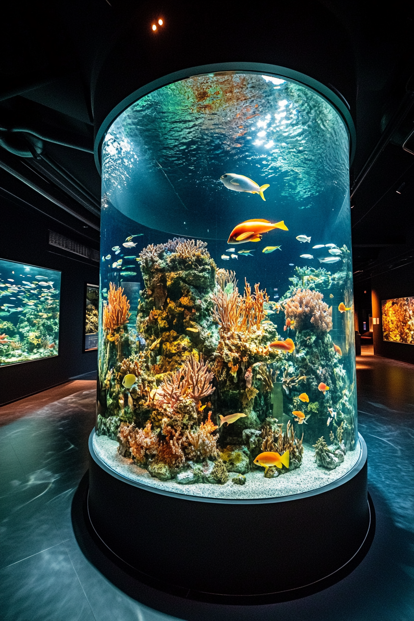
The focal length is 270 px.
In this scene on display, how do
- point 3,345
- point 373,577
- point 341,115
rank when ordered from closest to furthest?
point 373,577 < point 341,115 < point 3,345

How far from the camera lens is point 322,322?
9.00 ft

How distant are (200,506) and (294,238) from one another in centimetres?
233

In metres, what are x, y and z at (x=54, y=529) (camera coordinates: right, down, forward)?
(-1.49, 2.14, 2.64)

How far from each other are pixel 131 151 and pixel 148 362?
7.39ft

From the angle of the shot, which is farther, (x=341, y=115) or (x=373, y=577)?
(x=341, y=115)

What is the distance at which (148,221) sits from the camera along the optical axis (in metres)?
2.74

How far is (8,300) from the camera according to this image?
6902 millimetres

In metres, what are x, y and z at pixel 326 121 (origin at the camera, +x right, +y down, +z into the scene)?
(1.15, -1.82, 2.61)

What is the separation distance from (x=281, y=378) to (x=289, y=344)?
12.4 inches

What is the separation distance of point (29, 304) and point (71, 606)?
7.38m

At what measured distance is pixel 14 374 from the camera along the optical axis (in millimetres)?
7117

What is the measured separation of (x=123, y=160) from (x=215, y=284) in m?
1.74

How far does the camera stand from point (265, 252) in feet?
8.41

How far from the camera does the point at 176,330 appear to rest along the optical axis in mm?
2555

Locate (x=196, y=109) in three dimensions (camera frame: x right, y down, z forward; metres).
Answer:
(-0.10, -1.95, 2.62)

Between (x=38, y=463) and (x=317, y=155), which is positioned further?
(x=38, y=463)

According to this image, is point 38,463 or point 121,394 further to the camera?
point 38,463

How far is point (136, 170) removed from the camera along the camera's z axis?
9.55 feet

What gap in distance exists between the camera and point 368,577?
2.11 m

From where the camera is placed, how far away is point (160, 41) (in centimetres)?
222

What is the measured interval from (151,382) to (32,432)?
13.5 feet

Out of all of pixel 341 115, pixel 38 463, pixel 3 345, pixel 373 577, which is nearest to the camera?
pixel 373 577
